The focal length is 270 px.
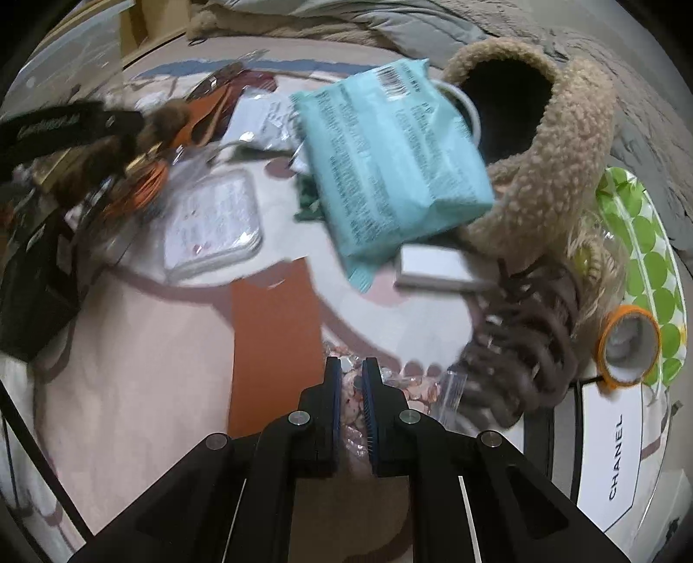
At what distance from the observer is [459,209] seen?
0.418 ft

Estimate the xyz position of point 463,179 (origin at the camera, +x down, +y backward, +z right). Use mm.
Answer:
(-63, -123, 61)

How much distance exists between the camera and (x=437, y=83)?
0.134 m

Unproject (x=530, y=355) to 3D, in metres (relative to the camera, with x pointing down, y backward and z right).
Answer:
(0.025, -0.094, 0.078)

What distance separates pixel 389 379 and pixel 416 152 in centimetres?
12.3

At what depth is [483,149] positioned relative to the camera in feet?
0.540

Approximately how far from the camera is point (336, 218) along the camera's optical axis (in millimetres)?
142

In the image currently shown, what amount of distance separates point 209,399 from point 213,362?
0.79 inches

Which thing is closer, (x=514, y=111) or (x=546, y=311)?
(x=546, y=311)

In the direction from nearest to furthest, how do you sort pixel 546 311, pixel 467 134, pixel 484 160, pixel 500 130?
pixel 546 311 → pixel 467 134 → pixel 500 130 → pixel 484 160

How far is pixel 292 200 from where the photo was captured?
17.4 cm

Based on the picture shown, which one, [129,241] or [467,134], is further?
[129,241]

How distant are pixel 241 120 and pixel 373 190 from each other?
5.41 inches

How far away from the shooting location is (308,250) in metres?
0.160

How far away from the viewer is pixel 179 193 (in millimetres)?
165

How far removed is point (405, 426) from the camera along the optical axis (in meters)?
0.074

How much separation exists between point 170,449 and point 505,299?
0.209 metres
